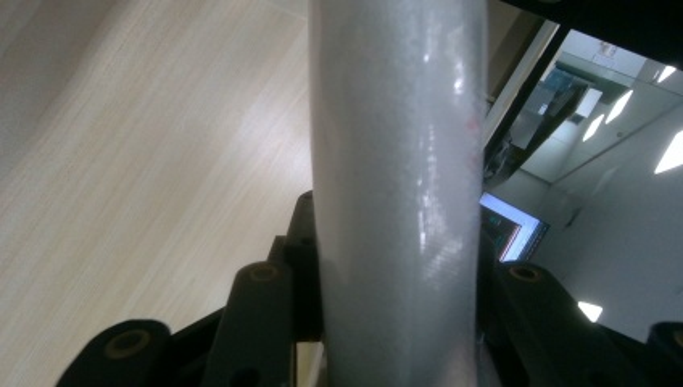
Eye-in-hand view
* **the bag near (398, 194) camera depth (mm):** 64
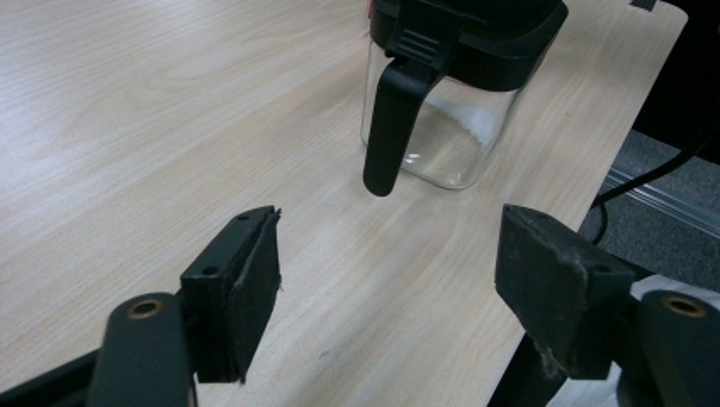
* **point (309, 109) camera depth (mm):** 239
